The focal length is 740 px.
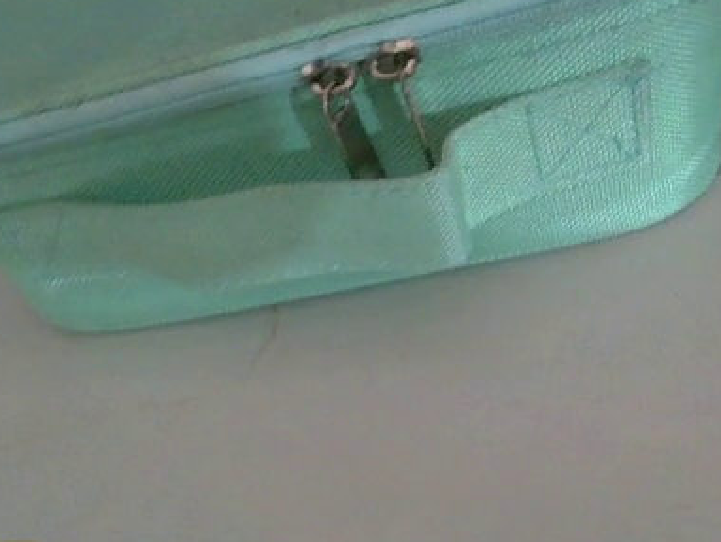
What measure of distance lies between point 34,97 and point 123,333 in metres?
0.092

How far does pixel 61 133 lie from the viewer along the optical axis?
7.58 inches

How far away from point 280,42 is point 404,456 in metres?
0.107

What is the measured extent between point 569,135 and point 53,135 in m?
0.130

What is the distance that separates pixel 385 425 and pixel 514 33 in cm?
10.5

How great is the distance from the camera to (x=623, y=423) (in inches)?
7.01

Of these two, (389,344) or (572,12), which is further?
(389,344)

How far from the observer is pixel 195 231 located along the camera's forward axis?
0.199m

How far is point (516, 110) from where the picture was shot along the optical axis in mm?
178

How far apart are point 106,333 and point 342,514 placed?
119 mm

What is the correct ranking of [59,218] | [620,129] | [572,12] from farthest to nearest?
[59,218] → [620,129] → [572,12]

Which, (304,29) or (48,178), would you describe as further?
(48,178)

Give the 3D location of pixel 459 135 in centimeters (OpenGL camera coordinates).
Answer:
(2.4, 3.2, -17.7)

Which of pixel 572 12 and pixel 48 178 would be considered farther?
pixel 48 178

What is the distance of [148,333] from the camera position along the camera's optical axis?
25.7cm

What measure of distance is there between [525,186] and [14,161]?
5.31 inches

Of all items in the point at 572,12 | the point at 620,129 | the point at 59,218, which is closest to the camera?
the point at 572,12

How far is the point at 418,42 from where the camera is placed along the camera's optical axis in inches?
6.62

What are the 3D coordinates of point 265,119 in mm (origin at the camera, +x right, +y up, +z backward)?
(-23, 36, -183)

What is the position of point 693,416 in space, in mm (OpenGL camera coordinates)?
(81, -35, -173)

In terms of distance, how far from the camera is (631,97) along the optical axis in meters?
0.181

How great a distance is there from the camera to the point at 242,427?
0.714 feet

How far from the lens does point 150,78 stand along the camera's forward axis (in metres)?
0.185
